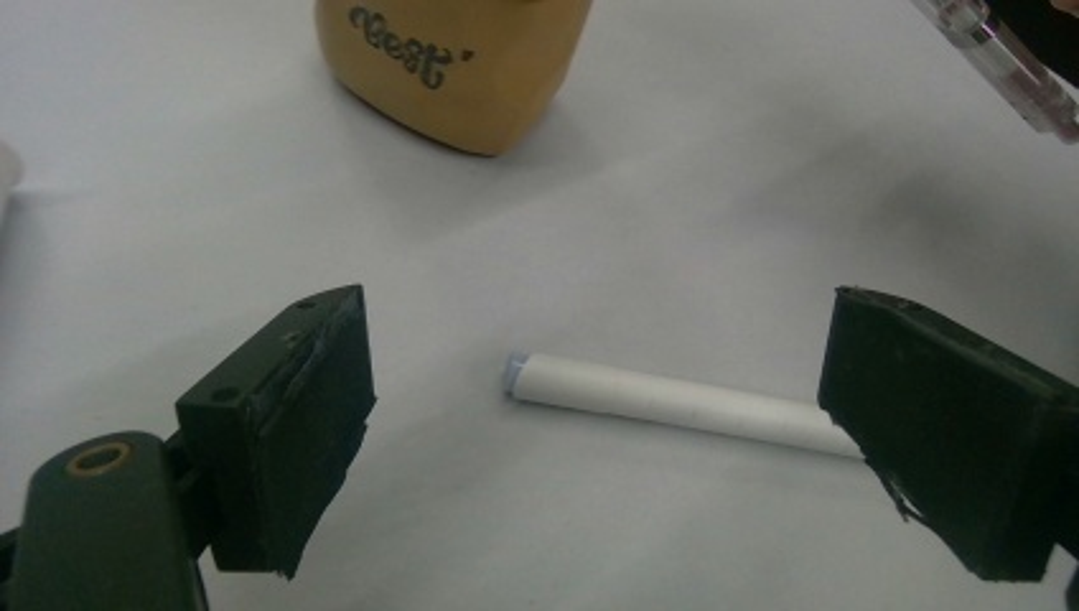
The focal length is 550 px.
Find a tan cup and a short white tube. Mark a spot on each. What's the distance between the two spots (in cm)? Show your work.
Tan cup: at (454, 64), depth ≈ 15.5 cm
Short white tube: at (553, 380), depth ≈ 14.3 cm
Offset in the image plane ≈ 9.1 cm
Depth offset = 15.5 - 14.3 = 1.2 cm
Total distance = √(offset in the image plane² + depth offset²) = √(9.1² + 1.2²) = 9.2 cm
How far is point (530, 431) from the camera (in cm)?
14.4
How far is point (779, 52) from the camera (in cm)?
28.0
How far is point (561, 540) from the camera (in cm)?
13.2
